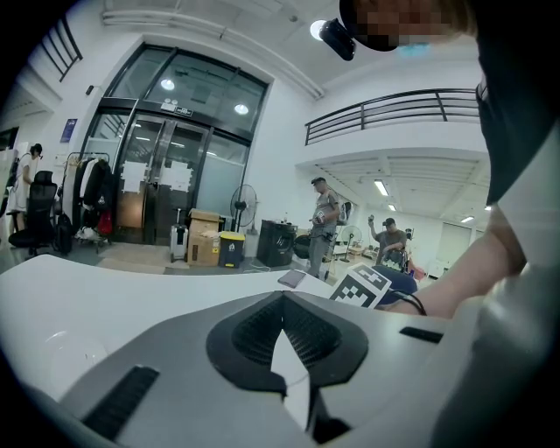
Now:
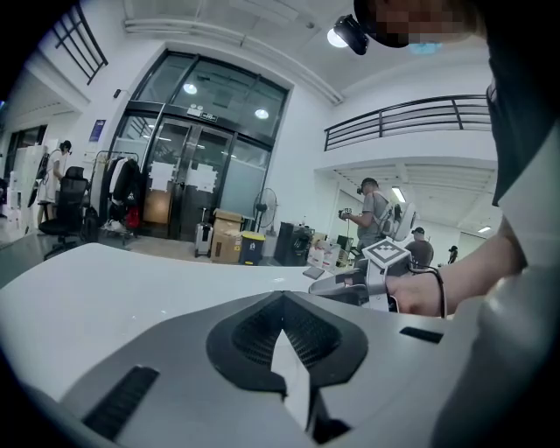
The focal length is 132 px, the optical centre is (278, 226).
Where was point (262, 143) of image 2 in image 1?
[241, 138]
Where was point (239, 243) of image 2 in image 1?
[217, 245]
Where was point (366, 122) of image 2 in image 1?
[347, 115]
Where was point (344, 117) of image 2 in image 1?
[325, 111]
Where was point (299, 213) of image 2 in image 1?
[281, 209]
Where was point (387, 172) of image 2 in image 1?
[369, 166]
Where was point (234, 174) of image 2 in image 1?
[211, 171]
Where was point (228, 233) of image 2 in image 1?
[205, 234]
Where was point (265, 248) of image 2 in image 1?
[246, 248]
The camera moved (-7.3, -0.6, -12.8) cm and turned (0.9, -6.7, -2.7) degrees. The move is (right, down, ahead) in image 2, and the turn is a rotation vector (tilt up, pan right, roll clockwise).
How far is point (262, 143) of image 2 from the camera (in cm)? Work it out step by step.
Same point in image 1: (241, 138)
Lens distortion: too large to triangulate
Depth ≈ 284.3 cm
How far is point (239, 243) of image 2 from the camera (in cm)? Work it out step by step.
Same point in image 1: (217, 245)
Lens distortion: small
Corrected for the turn = (217, 245) rotated by (-0.9, 6.7, 2.7) degrees = (234, 244)
Disparity in x = 234 − 239 = -5 px, too small to triangulate
Depth ≈ 216.2 cm
